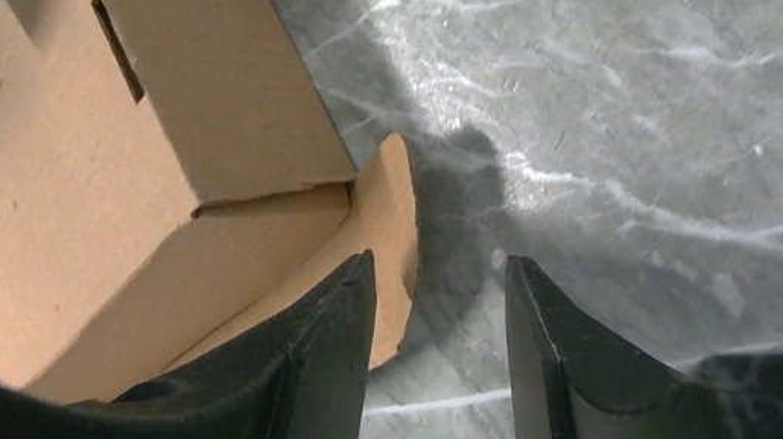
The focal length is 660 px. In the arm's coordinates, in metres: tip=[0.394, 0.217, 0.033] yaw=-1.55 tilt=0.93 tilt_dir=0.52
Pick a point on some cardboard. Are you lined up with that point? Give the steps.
Cardboard: pixel (134, 207)
Spot straight below the gripper: (488, 256)
Gap right in the picture ≈ -0.065 m
Gap up in the picture ≈ 0.014 m
Picture right, in the arm's axes = (cos(yaw), sin(yaw)) = (cos(-1.55), sin(-1.55)) = (0.021, -1.000)
Picture up, in the arm's axes = (-sin(yaw), cos(yaw)) = (1.000, 0.021)
Move = gap right × picture right + gap up × picture up = -0.065 × (0.021, -1.000) + 0.014 × (1.000, 0.021) = (0.013, 0.065) m
New position = tip + move = (0.394, 0.217) + (0.013, 0.065) = (0.407, 0.282) m
Length of the move = √(0.013² + 0.065²) = 0.066 m
Lined up (within 0.02 m)? 0.066 ≥ 0.02, so no
